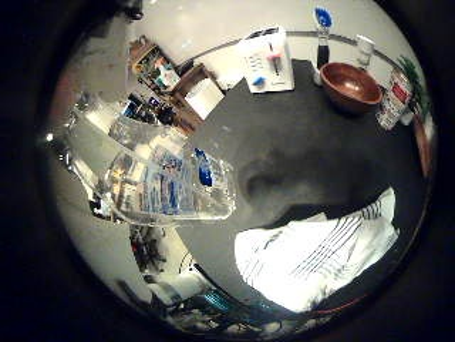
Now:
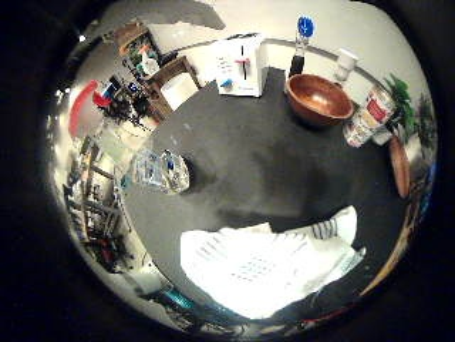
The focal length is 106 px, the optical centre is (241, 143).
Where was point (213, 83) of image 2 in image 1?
[243, 83]
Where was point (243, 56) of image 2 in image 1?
[273, 52]
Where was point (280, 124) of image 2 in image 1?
[318, 115]
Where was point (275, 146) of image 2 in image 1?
[317, 137]
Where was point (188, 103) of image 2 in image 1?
[222, 105]
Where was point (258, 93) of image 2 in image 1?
[291, 86]
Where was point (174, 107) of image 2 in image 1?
[202, 112]
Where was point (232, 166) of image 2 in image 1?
[279, 161]
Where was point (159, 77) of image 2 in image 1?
[182, 87]
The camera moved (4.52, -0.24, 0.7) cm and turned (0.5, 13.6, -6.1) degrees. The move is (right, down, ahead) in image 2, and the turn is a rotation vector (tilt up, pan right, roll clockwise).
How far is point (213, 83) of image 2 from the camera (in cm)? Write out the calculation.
Match in image 1: (243, 83)
Lens distortion: too large to triangulate
Depth by eye ~ 44.8 cm
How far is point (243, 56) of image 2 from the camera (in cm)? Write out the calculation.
Match in image 1: (273, 52)
Lens distortion: too large to triangulate
Depth by eye ~ 23.4 cm
